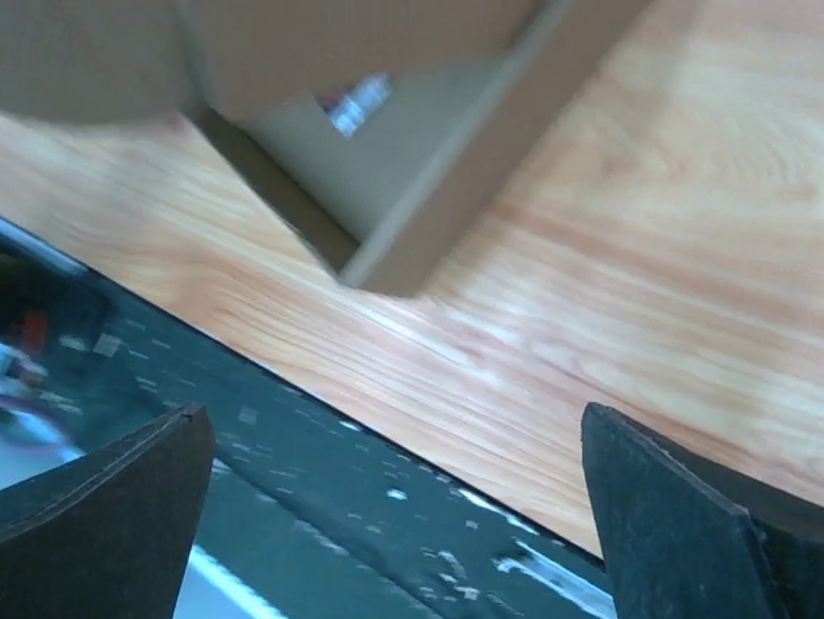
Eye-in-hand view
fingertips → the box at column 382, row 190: 208 mm
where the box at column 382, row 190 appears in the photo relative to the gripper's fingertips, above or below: above
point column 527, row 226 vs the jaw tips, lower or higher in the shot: higher
